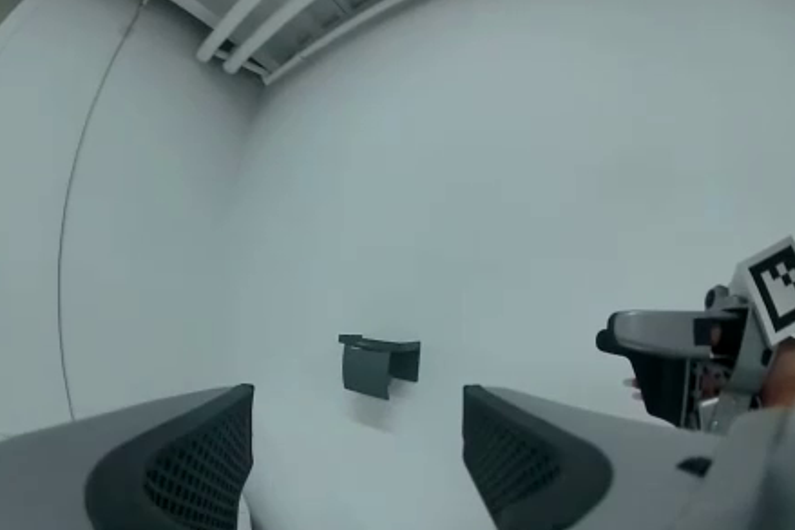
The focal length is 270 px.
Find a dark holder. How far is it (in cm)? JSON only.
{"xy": [377, 366], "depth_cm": 57.4}
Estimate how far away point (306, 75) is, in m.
1.408
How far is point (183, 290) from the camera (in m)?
1.226
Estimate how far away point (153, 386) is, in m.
1.034
